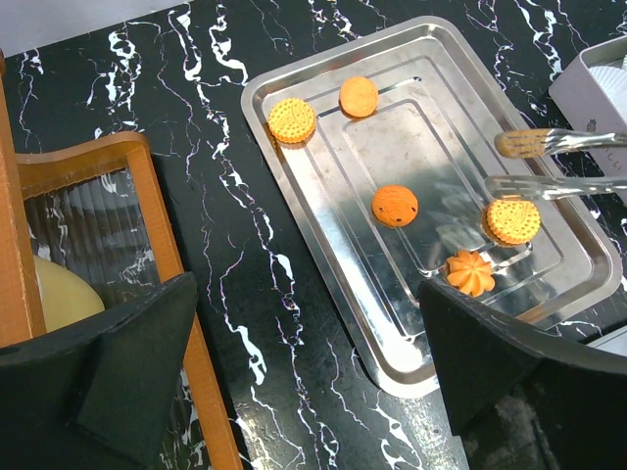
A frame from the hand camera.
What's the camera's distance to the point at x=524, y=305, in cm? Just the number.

34.7

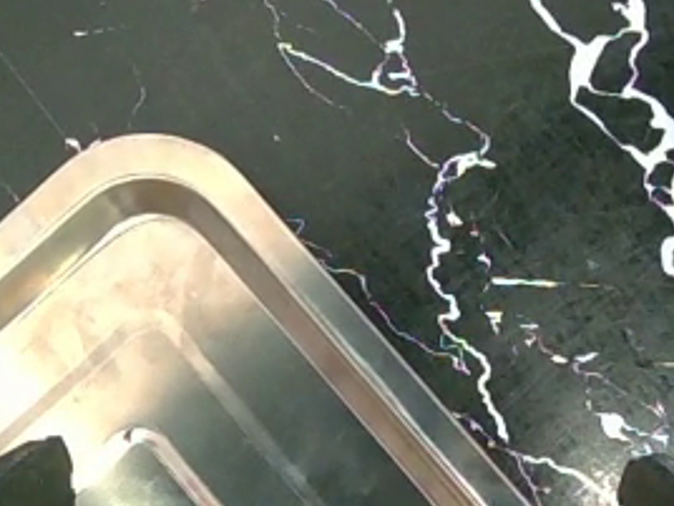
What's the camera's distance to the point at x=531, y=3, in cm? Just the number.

27.7

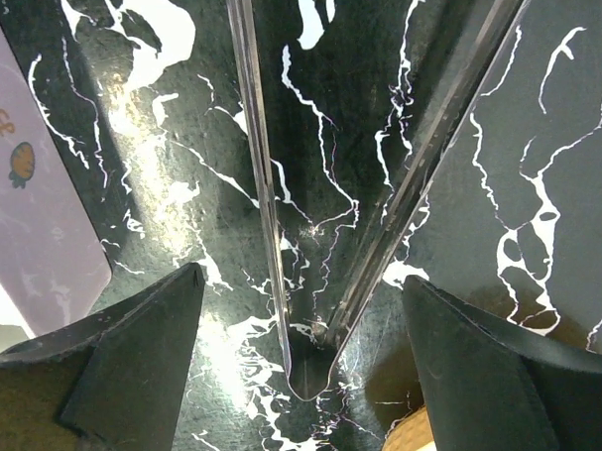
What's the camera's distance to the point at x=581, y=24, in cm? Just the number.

12.4

